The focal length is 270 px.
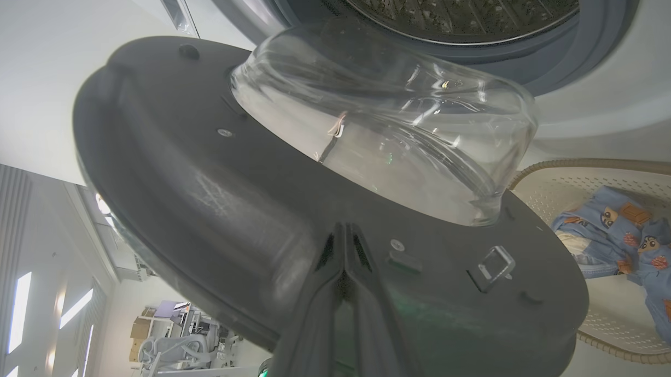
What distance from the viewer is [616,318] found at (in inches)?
14.88

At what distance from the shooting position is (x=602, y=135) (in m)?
0.33

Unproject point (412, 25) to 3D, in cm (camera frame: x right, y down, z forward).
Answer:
(10.5, -22.2, 37.8)

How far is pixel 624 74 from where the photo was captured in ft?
0.79

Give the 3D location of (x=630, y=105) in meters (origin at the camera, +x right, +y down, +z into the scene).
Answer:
(0.309, -0.088, 0.271)

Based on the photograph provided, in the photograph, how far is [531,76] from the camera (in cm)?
32.2

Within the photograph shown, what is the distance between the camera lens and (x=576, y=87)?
0.954ft

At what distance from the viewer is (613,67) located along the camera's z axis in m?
0.24

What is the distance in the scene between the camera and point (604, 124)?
1.027 ft

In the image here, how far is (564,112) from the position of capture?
13.29 inches

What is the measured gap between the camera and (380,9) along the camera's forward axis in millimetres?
362

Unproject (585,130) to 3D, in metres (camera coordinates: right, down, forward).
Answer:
(0.321, -0.075, 0.338)
